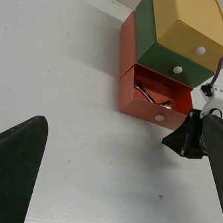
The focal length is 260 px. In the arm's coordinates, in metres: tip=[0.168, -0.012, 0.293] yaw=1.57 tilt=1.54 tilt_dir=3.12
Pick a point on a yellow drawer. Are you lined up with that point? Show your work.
Yellow drawer: pixel (193, 18)
Going straight down, the gripper lands at: (7, 217)
Gap right in the image ≈ 0.222 m
Gap up in the image ≈ 0.371 m
Image right, in the arm's axes = (cos(yaw), sin(yaw)) = (cos(1.57), sin(1.57)) = (0.001, 1.000)
Image up, in the arm's axes = (-sin(yaw), cos(yaw)) = (-1.000, 0.001)
Move = gap right × image right + gap up × image up = 0.222 × (0.001, 1.000) + 0.371 × (-1.000, 0.001) = (-0.371, 0.222) m
New position = tip + move = (0.168, -0.012) + (-0.371, 0.222) = (-0.203, 0.210) m
Length of the move = √((-0.371)² + 0.222²) = 0.432 m
Lined up (within 0.02 m)? 0.432 ≥ 0.02, so no
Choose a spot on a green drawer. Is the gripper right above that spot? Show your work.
Green drawer: pixel (153, 45)
Going straight down, the gripper lands at: (7, 217)
Gap right in the image ≈ 0.176 m
Gap up in the image ≈ 0.336 m
Image right, in the arm's axes = (cos(yaw), sin(yaw)) = (cos(1.57), sin(1.57)) = (0.001, 1.000)
Image up, in the arm's axes = (-sin(yaw), cos(yaw)) = (-1.000, 0.001)
Move = gap right × image right + gap up × image up = 0.176 × (0.001, 1.000) + 0.336 × (-1.000, 0.001) = (-0.336, 0.176) m
New position = tip + move = (0.168, -0.012) + (-0.336, 0.176) = (-0.168, 0.164) m
Length of the move = √((-0.336)² + 0.176²) = 0.379 m
Lined up (within 0.02 m)? 0.379 ≥ 0.02, so no
